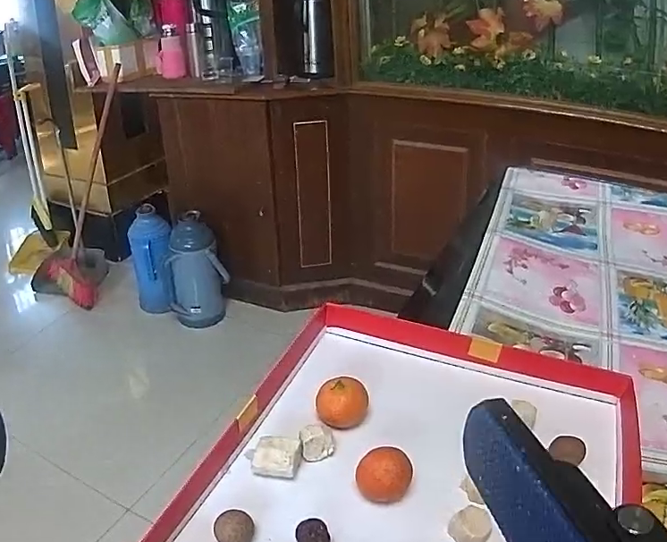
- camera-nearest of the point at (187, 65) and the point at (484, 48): the point at (484, 48)
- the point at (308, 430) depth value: 0.34 meters
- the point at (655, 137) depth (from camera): 1.24 meters
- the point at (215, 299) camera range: 1.75 meters
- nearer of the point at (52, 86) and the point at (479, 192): the point at (479, 192)
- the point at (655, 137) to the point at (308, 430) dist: 1.33 meters
